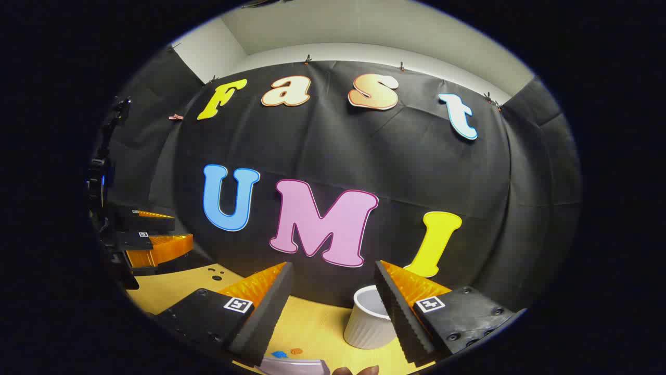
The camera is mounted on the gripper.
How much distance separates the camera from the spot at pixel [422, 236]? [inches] 17.7
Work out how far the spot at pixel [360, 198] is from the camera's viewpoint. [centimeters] 46.5
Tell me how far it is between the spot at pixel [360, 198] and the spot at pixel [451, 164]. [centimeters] 33.2
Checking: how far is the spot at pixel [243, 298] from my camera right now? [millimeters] 70
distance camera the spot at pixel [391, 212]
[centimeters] 46.0
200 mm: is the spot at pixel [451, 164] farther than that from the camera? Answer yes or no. yes
